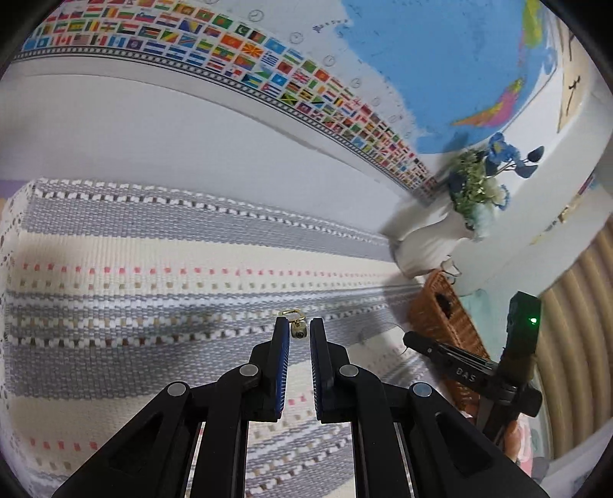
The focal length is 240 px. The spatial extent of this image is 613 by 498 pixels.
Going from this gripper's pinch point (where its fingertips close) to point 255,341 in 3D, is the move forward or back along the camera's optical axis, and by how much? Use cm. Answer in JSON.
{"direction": "forward", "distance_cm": 5.5}

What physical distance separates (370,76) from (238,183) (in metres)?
0.189

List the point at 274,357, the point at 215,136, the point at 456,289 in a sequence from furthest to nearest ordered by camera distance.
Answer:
the point at 456,289 → the point at 215,136 → the point at 274,357

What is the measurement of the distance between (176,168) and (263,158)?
0.304 ft

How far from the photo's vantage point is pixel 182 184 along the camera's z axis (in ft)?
0.704

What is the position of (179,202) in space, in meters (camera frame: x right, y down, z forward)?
(-0.116, -0.056, 0.198)

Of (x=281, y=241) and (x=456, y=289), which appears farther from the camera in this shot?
(x=456, y=289)

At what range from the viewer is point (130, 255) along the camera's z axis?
150 mm

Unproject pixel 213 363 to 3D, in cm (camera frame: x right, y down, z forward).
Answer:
(-6.4, 7.4, 15.2)

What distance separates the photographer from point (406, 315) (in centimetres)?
37.2

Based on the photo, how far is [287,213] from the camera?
0.300 metres

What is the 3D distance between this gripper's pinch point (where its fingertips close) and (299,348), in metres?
0.089

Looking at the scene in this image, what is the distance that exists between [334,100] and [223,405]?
25.9 cm

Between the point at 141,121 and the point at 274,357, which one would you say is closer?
the point at 274,357

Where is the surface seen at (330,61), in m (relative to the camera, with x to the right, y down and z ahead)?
(0.027, -0.186, 0.160)

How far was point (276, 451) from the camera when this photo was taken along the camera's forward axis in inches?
5.23

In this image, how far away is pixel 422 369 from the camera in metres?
0.303

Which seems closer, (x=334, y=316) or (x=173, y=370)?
(x=173, y=370)

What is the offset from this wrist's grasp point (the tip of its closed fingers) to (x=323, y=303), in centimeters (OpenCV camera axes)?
(2.5, 1.2, 13.5)

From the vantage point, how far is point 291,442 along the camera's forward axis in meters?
0.143

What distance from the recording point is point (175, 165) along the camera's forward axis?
19.5 cm

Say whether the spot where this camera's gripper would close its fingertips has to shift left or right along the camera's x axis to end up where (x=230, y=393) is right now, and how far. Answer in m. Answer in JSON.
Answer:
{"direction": "left", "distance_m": 0.023}

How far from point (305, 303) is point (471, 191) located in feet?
1.240

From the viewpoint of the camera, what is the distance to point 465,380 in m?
0.147

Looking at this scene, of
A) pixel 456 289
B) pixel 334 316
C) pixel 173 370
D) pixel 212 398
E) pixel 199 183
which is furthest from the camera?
pixel 456 289

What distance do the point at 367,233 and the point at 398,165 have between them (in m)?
0.148

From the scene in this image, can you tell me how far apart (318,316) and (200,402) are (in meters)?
0.192
